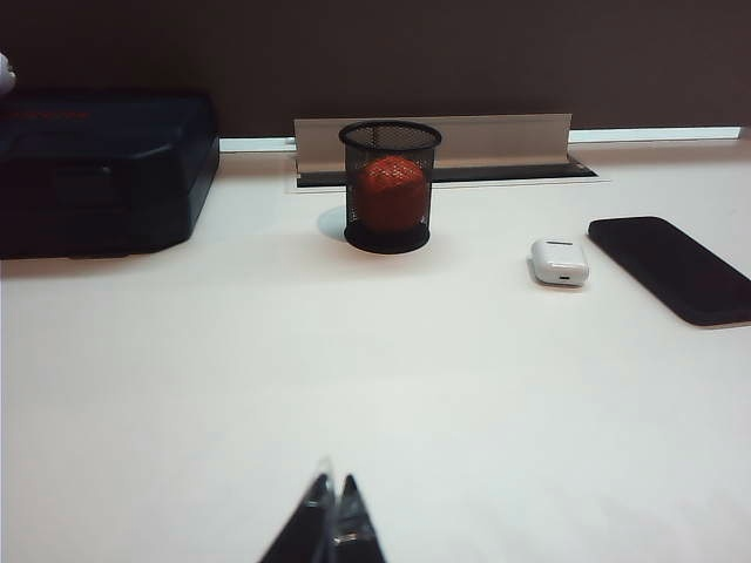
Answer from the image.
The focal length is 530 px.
[INFO] the phone approach depth from the gripper tips: 30.7 centimeters
[INFO] the phone left-right relation to gripper: right
